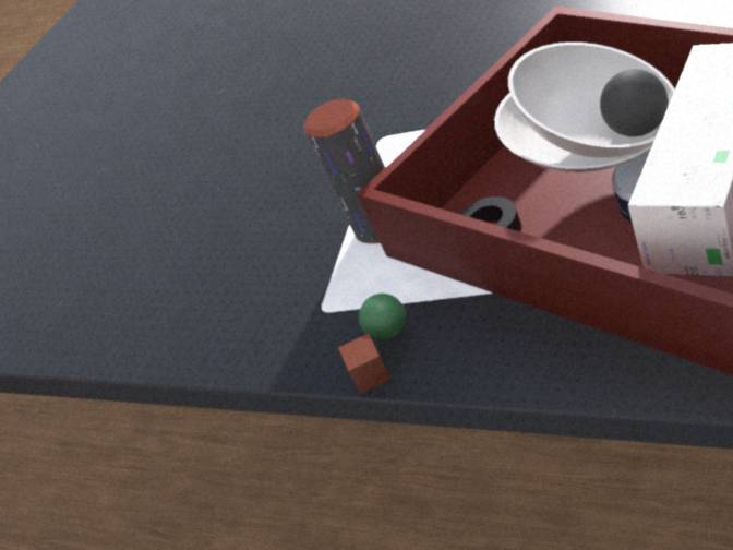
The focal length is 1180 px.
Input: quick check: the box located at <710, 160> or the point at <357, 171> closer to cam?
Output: the box located at <710, 160>
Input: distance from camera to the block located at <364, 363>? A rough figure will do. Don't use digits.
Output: ninety-five centimetres
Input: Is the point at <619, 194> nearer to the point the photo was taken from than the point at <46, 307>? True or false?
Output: true
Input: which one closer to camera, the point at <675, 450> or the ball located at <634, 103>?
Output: the ball located at <634, 103>
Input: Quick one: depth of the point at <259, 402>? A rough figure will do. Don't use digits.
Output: one hundred two centimetres
